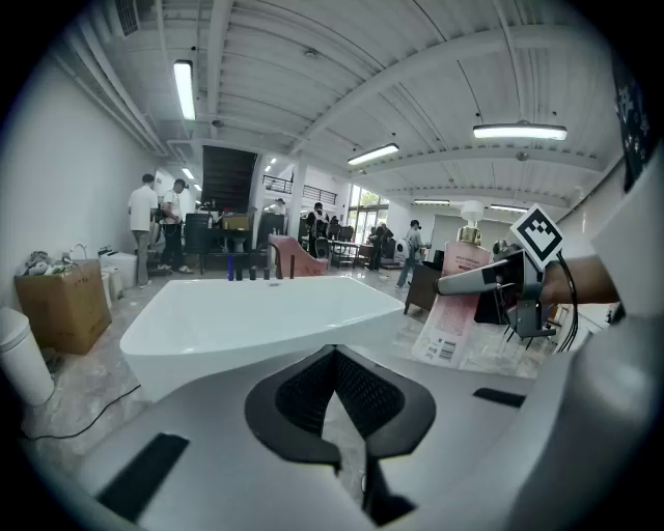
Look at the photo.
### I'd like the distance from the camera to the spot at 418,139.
Looks like 211.3 cm.

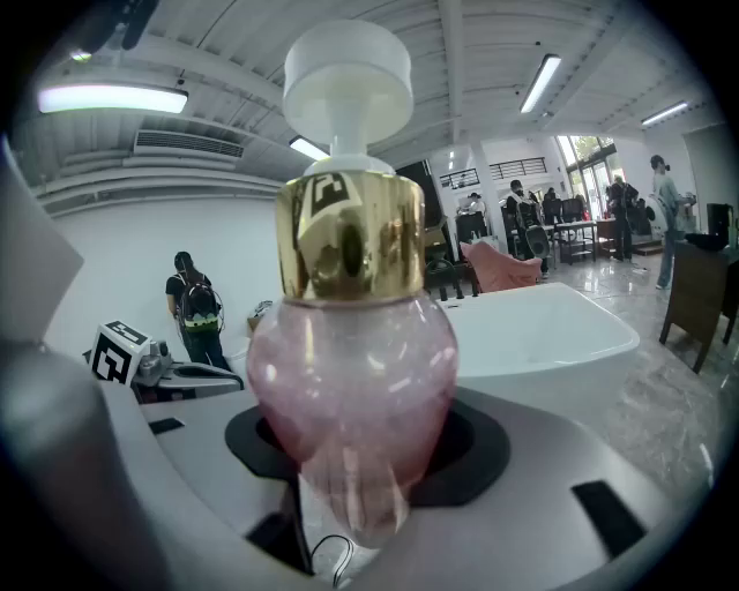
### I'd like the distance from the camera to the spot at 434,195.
Looks like 422.5 cm.

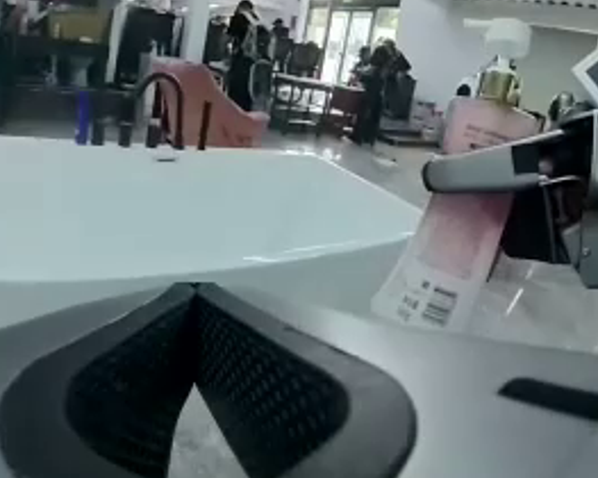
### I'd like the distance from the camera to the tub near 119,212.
Looks like 111.5 cm.

